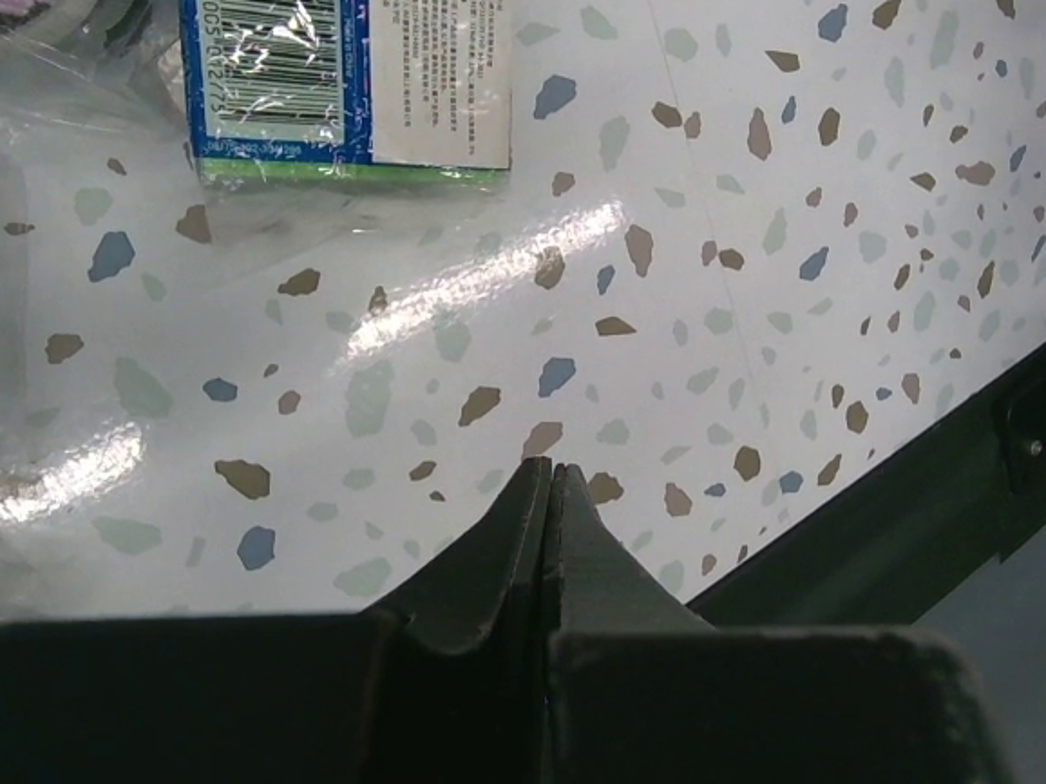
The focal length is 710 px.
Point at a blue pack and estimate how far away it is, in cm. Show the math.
Location: (348, 40)
Edge pixels: (183, 47), (509, 47)
Size in pixels = 509 − 183 = 326 px
Real size ≈ 7.2 cm
Depth = focal length × real size ÷ size in pixels = 710 × 7.2 ÷ 326 = 15.7 cm
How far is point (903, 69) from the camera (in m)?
0.322
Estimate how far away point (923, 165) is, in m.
0.342
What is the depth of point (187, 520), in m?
0.226
